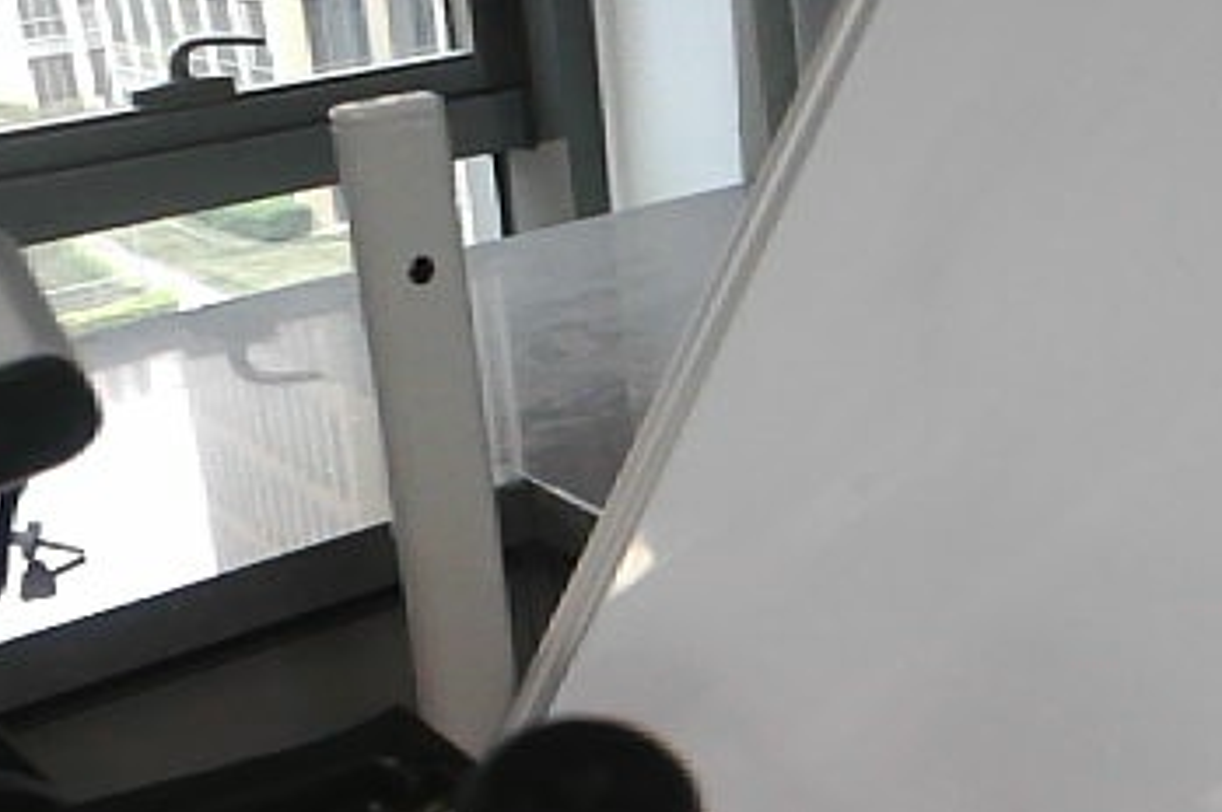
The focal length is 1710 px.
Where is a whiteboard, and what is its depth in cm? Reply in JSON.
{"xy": [1132, 558], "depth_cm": 44.6}
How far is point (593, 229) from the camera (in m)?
1.789
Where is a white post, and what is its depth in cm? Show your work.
Position in the image: (393, 145)
Edges: (384, 431), (481, 416)
Size in the image = √((481 − 384)² + (431 − 416)²) = 98 px
Physical size ≈ 3.5 cm
Distance from the camera = focal length × physical size ÷ size in the image = 1710 × 3.5 ÷ 98 = 61.1 cm
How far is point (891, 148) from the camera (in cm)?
57.2
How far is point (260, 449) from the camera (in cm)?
117.9
